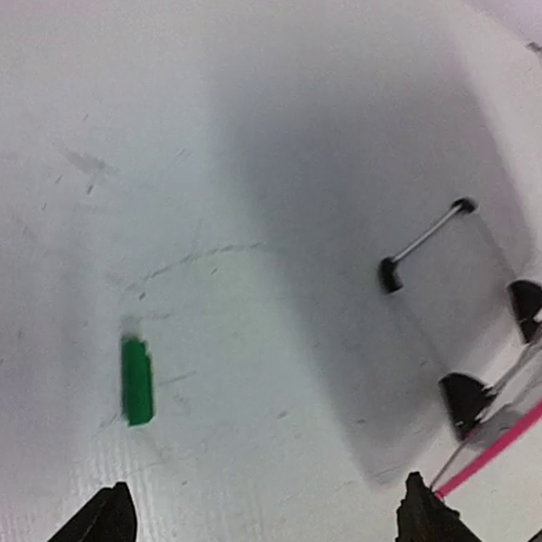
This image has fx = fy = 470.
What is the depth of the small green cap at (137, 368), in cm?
23.5
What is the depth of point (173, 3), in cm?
29.5
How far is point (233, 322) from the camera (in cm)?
26.5
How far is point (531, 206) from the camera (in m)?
0.510
